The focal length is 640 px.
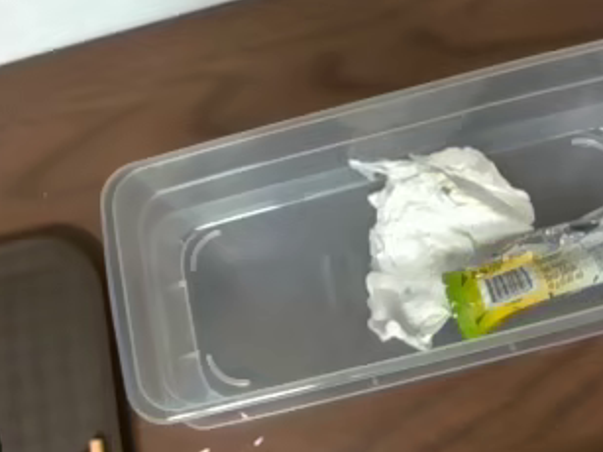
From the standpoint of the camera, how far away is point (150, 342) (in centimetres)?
33.6

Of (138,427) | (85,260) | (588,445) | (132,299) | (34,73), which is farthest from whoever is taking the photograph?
(34,73)

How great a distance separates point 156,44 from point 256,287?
20.3 cm

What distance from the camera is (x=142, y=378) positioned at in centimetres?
32.3

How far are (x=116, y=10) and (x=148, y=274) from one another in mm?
211

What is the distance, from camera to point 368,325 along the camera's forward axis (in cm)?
38.1

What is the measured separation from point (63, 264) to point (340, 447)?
0.707 ft

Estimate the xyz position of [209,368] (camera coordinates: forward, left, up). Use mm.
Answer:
(396, 57, -88)

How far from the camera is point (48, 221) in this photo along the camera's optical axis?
0.440 metres

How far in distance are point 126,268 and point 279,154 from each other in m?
0.104

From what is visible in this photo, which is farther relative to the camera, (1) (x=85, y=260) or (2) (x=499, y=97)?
(1) (x=85, y=260)

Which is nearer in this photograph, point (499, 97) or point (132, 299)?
point (132, 299)

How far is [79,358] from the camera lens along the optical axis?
0.406m

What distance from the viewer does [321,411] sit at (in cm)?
38.5

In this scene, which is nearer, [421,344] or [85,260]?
[421,344]

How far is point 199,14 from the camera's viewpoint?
18.70 inches

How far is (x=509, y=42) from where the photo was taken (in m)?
0.442

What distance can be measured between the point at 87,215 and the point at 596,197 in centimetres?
33.4

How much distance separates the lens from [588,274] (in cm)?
36.0

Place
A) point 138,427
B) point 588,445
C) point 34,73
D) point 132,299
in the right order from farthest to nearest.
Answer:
point 34,73
point 138,427
point 588,445
point 132,299

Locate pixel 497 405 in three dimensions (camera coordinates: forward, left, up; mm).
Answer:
(376, -115, -105)

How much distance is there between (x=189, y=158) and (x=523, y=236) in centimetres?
19.8

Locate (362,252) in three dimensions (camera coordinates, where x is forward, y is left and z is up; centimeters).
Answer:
(40.4, -3.8, -1.7)
